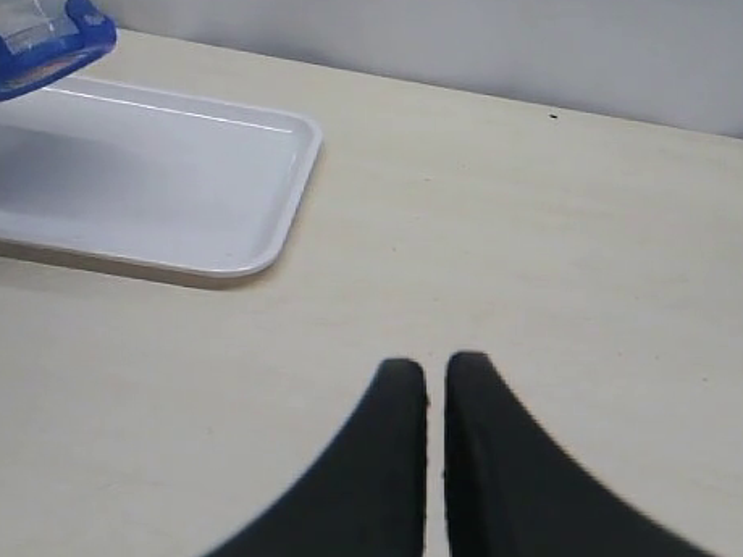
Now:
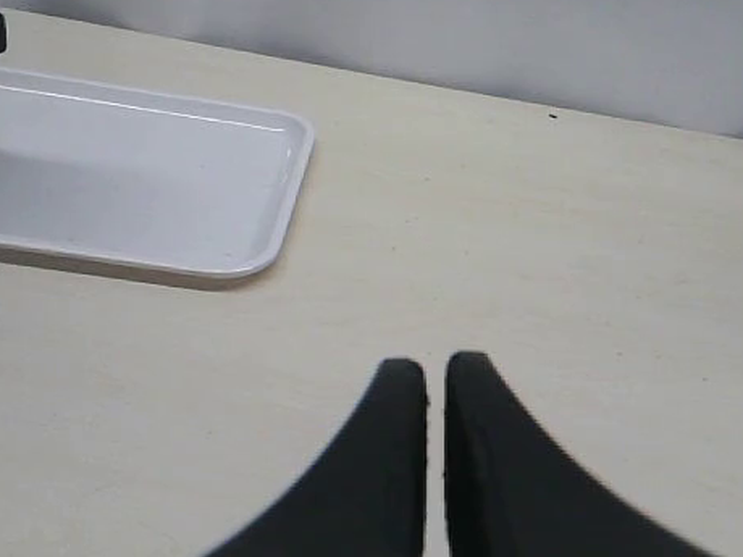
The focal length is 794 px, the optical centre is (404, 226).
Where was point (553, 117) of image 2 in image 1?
[553, 117]
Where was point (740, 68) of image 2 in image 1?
[741, 69]
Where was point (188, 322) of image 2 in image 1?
[189, 321]
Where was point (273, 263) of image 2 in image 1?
[275, 263]
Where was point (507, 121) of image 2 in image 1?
[508, 121]
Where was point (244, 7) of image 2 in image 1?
[246, 7]
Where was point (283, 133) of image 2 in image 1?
[290, 133]
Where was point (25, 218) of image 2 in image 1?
[26, 217]
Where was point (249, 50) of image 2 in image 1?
[250, 50]
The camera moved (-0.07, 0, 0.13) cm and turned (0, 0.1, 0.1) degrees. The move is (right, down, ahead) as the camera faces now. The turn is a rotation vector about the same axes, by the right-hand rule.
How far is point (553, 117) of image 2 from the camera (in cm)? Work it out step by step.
In image 1: (553, 117)
Lens distortion: small
With the camera's turn undone = (553, 117) rotated by (0, -0.1, -0.1) degrees = (551, 117)
Shift in x = 551 - 553 = -2 px, too small to triangulate
Depth by eye ≈ 68.7 cm
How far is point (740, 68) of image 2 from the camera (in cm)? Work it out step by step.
In image 1: (741, 69)
Lens distortion: small
With the camera's turn undone = (741, 69) rotated by (0, -0.1, -0.1) degrees = (739, 69)
Shift in x = 739 - 740 = -1 px, too small to triangulate
Depth by eye ≈ 66.1 cm
